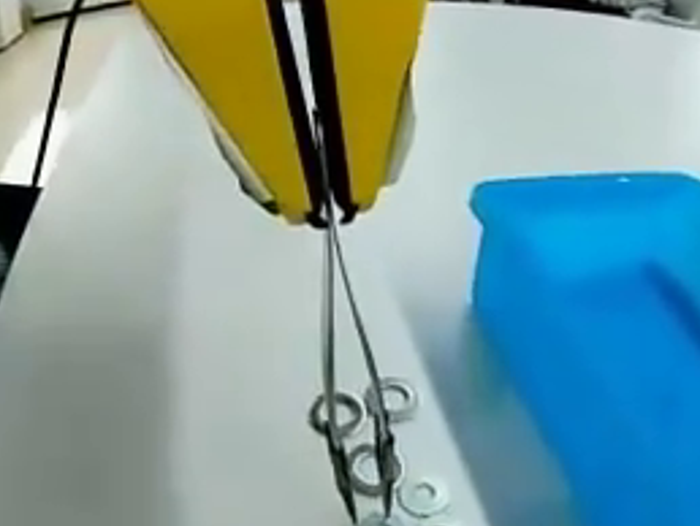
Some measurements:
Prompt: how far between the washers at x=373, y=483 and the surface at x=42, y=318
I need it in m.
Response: 0.160

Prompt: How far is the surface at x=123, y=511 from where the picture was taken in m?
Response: 0.158

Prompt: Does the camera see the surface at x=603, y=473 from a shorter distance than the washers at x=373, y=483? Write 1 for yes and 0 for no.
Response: 1

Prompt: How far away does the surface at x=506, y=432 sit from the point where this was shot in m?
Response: 0.185

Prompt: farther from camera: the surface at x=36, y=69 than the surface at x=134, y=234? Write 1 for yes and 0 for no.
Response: 1

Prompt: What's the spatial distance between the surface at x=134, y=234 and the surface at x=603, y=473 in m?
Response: 0.235

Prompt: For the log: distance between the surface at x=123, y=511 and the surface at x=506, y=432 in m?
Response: 0.129

